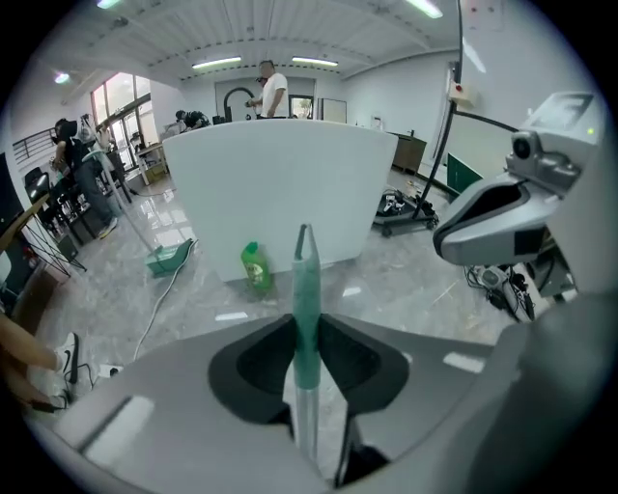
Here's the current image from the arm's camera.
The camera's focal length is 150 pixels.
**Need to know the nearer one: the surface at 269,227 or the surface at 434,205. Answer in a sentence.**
The surface at 269,227 sits closer.

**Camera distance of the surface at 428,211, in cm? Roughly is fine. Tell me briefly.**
Looks like 100 cm.

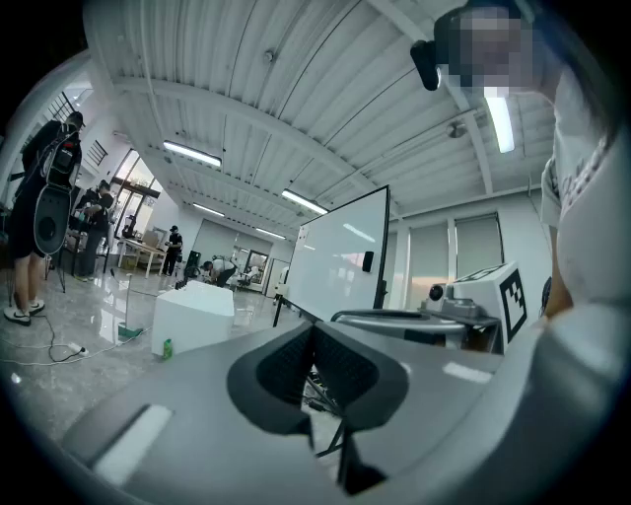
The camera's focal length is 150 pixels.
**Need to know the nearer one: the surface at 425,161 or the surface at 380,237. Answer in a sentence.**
The surface at 380,237 sits closer.

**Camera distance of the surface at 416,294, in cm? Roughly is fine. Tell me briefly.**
Looks like 235 cm.

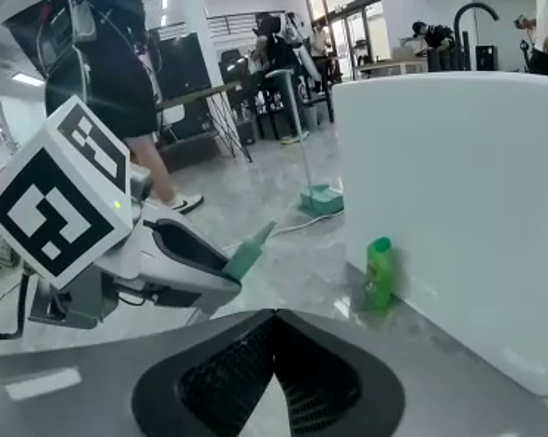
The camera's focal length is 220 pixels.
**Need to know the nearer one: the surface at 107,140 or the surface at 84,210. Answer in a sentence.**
The surface at 84,210 sits closer.

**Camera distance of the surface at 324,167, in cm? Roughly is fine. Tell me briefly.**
Looks like 150 cm.

